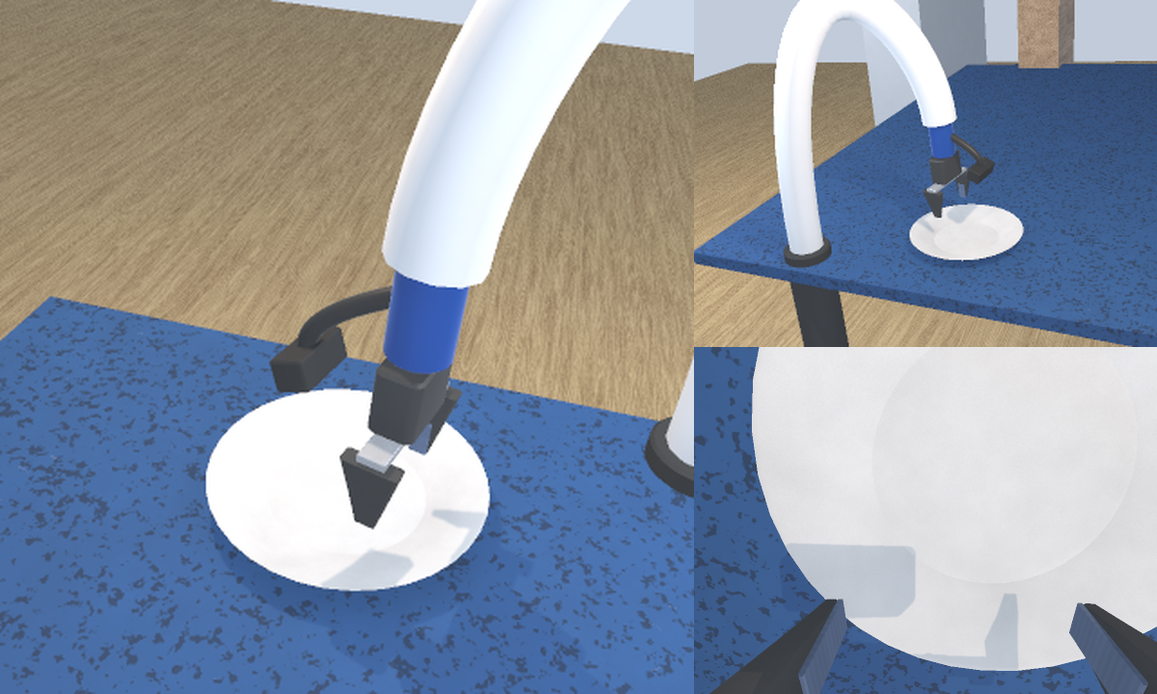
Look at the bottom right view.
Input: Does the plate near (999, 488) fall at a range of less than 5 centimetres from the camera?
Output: No.
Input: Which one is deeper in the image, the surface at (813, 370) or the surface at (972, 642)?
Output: Comparing the surface at (813, 370) and the surface at (972, 642), the more distant object is the surface at (972, 642).
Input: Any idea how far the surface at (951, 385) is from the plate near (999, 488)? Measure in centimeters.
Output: Taking depth into account, the surface at (951, 385) and the plate near (999, 488) are 5.2 centimetres apart.
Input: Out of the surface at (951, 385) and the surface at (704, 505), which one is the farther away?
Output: Of the surface at (951, 385) and the surface at (704, 505), the one sitting further away is the surface at (704, 505).
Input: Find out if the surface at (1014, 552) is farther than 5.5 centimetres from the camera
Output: Yes.
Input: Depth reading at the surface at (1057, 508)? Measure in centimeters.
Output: The surface at (1057, 508) is at a depth of 12.2 centimetres.
